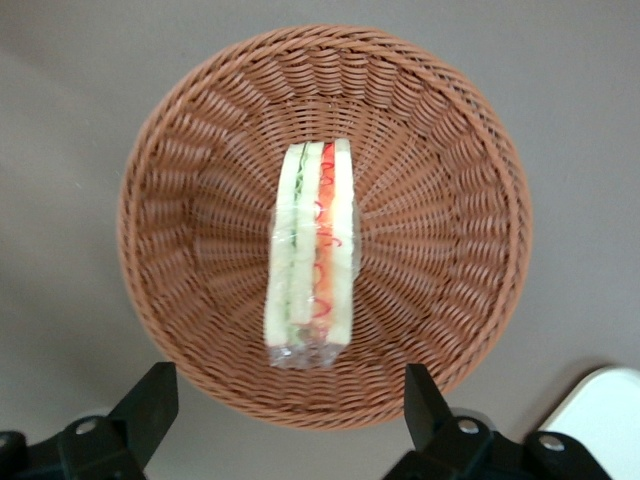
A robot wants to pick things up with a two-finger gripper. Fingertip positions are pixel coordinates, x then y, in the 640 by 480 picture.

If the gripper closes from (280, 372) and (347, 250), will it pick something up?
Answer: No

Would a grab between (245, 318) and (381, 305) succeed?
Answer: Yes

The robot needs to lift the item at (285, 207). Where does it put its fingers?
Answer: [[239, 283], [384, 284]]

